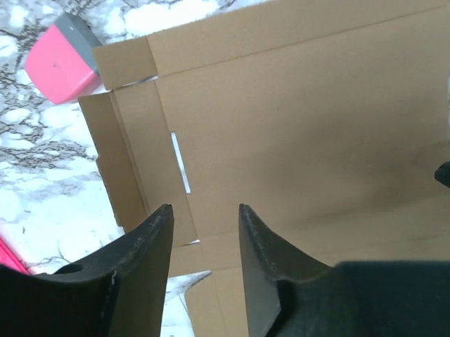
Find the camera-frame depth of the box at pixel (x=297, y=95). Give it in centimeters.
21.3

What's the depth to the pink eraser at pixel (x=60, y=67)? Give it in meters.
0.202

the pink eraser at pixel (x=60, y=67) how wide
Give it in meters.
0.054

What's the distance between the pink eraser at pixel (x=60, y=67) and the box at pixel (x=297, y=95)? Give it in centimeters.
16.1

